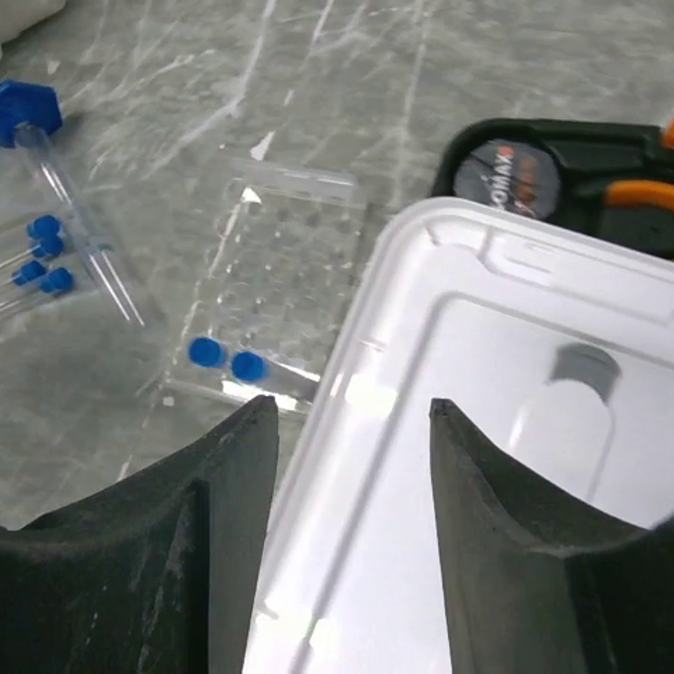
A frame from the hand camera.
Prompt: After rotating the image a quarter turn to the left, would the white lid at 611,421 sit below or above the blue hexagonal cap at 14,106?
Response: Above

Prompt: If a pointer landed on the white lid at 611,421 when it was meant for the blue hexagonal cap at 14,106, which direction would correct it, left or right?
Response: Left

